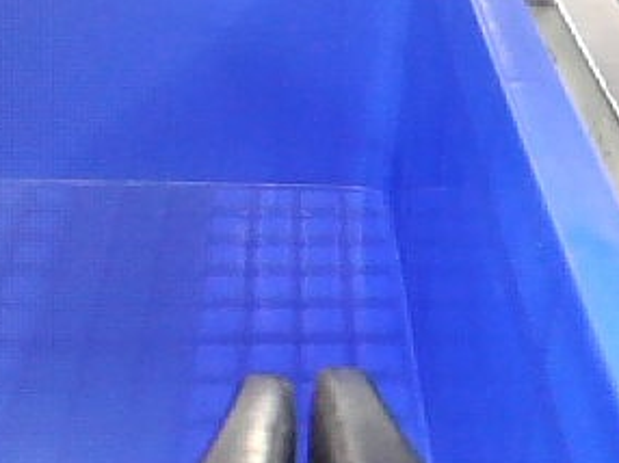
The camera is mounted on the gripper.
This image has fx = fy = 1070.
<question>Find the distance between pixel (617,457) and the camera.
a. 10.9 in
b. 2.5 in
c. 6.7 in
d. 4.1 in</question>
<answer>c.</answer>
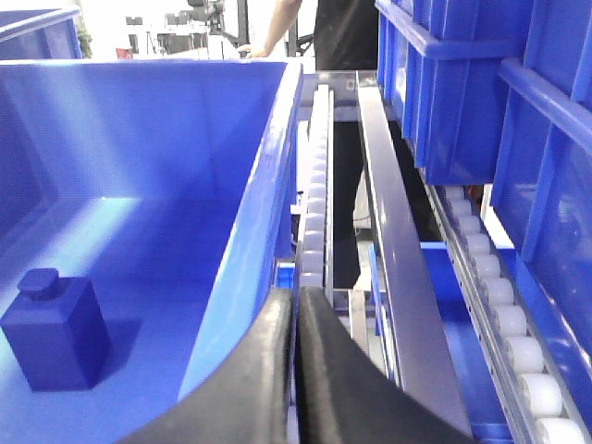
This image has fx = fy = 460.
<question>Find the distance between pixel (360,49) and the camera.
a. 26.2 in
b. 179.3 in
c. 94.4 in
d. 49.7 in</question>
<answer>d.</answer>
